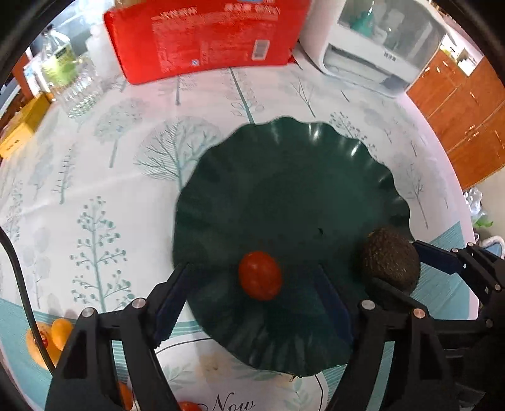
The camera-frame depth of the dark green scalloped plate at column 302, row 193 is 0.179 meters.
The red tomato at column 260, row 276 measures 0.030 meters across.
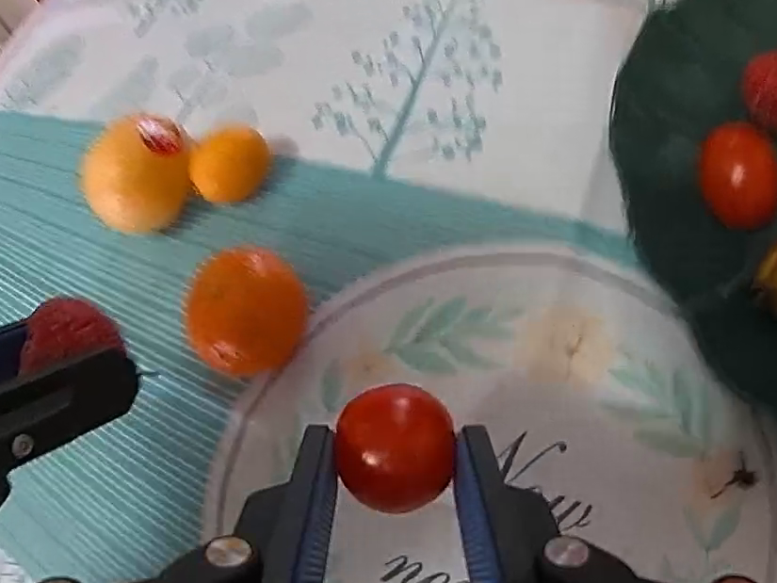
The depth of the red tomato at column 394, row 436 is 0.115 meters.
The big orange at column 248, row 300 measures 0.045 meters across.
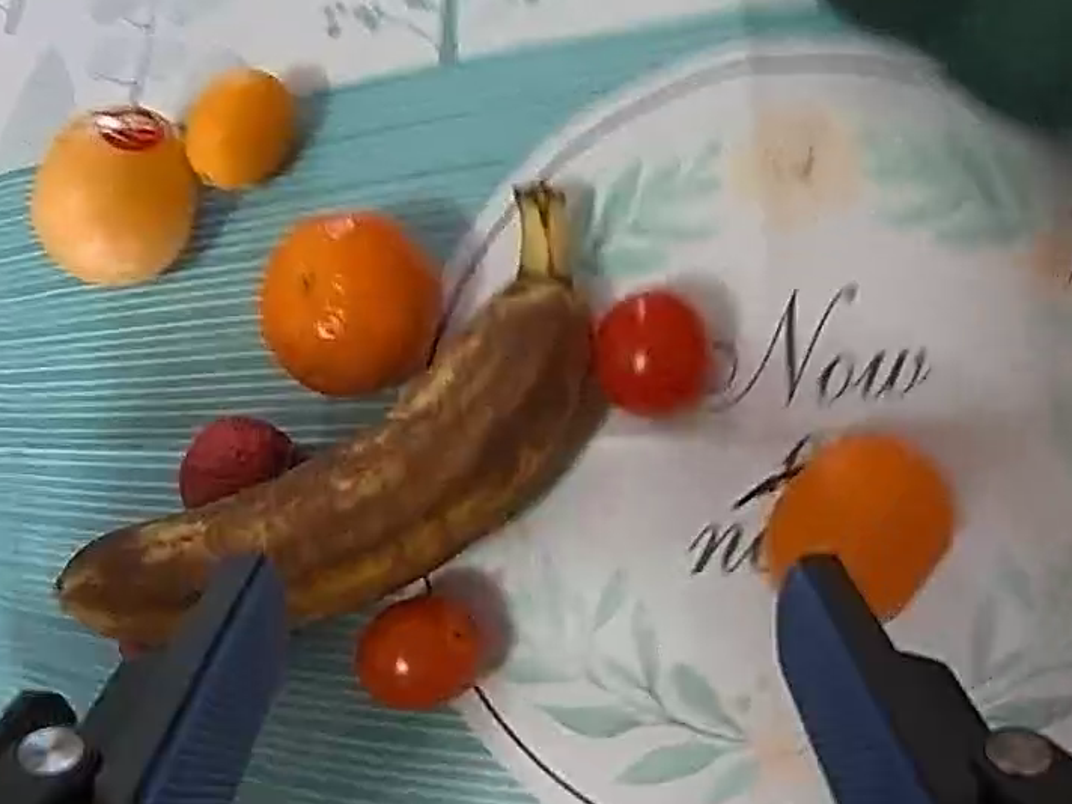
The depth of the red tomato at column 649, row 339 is 0.196 meters.
